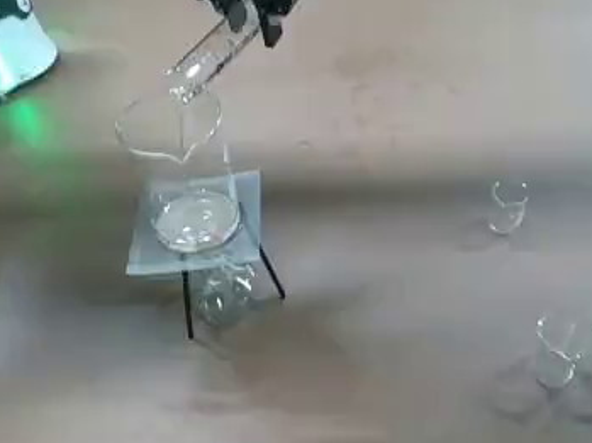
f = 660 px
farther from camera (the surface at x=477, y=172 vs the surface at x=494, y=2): the surface at x=494, y=2
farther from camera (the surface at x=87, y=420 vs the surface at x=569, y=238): the surface at x=569, y=238
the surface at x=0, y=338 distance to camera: 0.725 m
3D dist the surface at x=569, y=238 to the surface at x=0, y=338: 0.649 m
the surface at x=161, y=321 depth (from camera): 0.718 m
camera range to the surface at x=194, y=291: 0.695 m
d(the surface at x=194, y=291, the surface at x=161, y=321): 0.059 m
